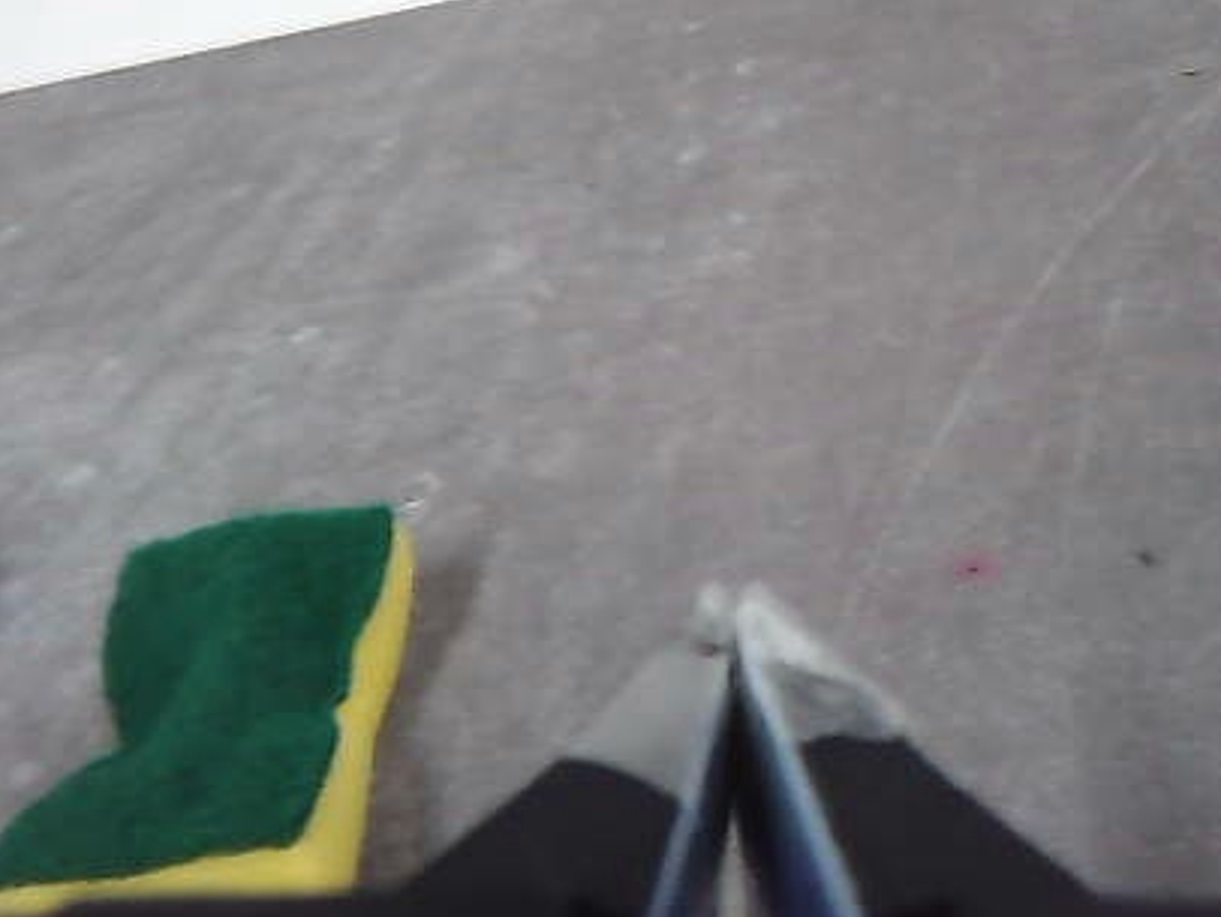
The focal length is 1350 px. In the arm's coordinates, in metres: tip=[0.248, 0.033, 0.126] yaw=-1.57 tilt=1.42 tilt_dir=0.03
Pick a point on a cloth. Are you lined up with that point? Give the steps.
Cloth: at (236, 708)
Where the gripper would land if it went straight down: below the image
Gap right in the image ≈ -0.119 m
Gap up in the image ≈ 0.102 m
Image right, in the arm's axes = (cos(yaw), sin(yaw)) = (cos(-1.57), sin(-1.57)) = (0.001, -1.000)
Image up, in the arm's axes = (-sin(yaw), cos(yaw)) = (1.000, 0.001)
Move = gap right × image right + gap up × image up = -0.119 × (0.001, -1.000) + 0.102 × (1.000, 0.001) = (0.102, 0.119) m
Target = tip + move = (0.248, 0.033) + (0.102, 0.119) = (0.350, 0.152) m
Distance to move = √(0.102² + 0.119²) = 0.157 m
Lined up (within 0.02 m)? 0.157 ≥ 0.02, so no
